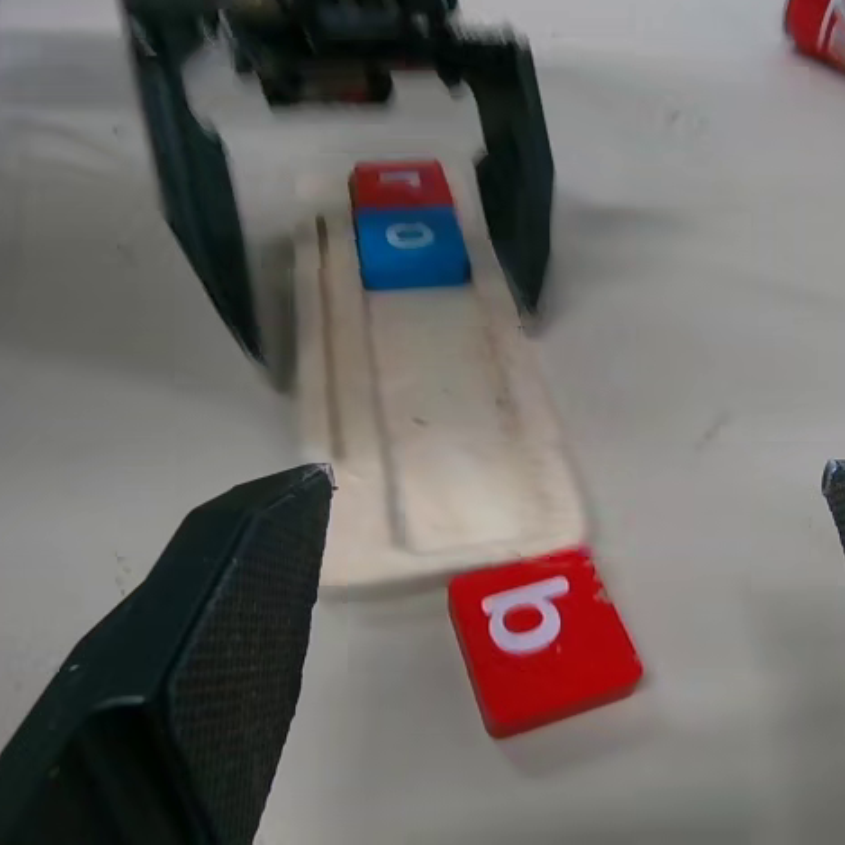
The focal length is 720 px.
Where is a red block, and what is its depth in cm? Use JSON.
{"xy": [546, 647], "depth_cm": 13.0}
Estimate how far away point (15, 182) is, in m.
0.235
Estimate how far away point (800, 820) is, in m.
0.108
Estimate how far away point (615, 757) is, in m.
0.125
